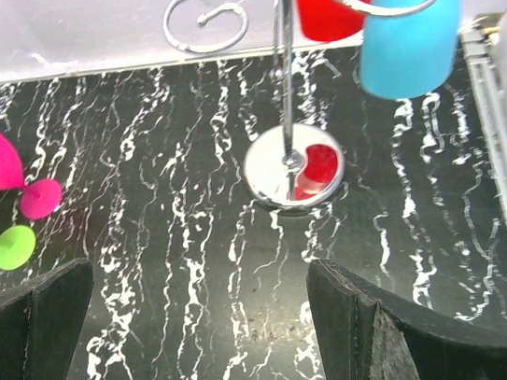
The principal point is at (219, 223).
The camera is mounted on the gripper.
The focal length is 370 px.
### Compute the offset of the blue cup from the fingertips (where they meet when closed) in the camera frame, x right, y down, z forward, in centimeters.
(16.7, -16.1, 15.6)

